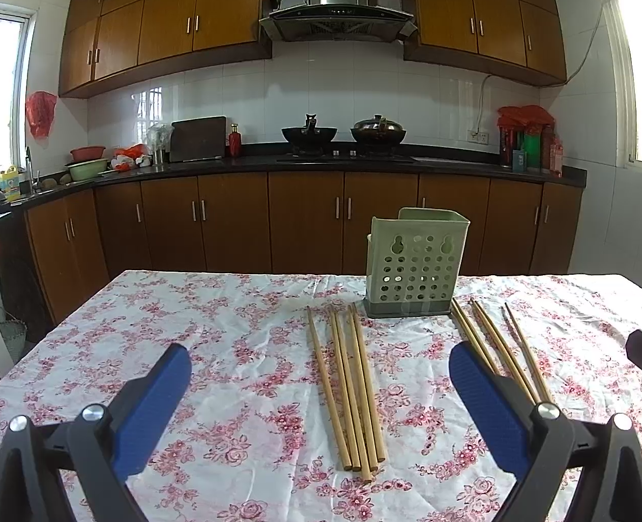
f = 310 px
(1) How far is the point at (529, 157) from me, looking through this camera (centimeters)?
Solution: about 169.6 centimeters
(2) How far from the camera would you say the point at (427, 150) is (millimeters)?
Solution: about 1957 millimeters
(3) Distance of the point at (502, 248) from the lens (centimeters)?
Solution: about 159.4 centimeters
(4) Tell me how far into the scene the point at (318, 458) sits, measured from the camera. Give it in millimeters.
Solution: about 220 millimeters
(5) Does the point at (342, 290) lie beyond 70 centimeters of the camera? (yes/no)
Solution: no
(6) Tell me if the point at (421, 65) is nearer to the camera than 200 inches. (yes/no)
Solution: yes
